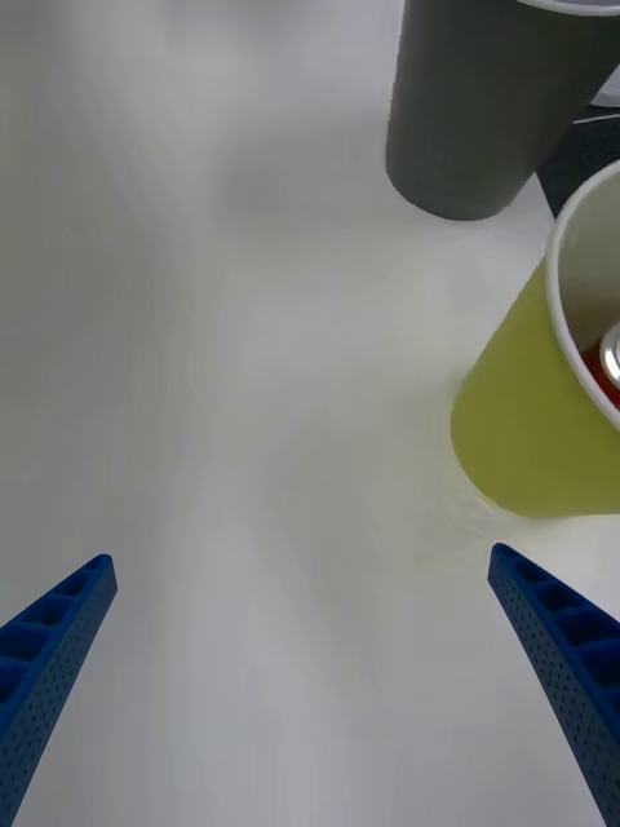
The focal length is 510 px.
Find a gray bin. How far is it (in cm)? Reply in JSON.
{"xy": [472, 105], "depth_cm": 41.9}
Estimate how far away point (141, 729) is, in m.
0.382
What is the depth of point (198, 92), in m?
0.601
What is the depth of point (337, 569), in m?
0.440
